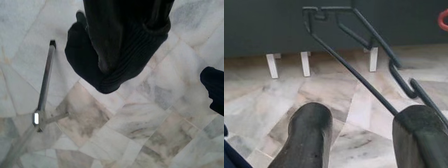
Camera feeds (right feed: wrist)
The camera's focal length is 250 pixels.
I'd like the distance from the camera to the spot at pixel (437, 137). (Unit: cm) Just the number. 7.4
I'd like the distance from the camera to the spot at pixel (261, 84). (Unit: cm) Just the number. 131.5
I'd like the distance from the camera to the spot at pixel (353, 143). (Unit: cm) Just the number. 97.9
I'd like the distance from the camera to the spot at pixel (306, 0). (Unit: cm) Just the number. 106.1
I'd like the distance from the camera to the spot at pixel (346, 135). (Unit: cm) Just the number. 101.6
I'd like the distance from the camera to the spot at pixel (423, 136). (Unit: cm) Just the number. 7.6
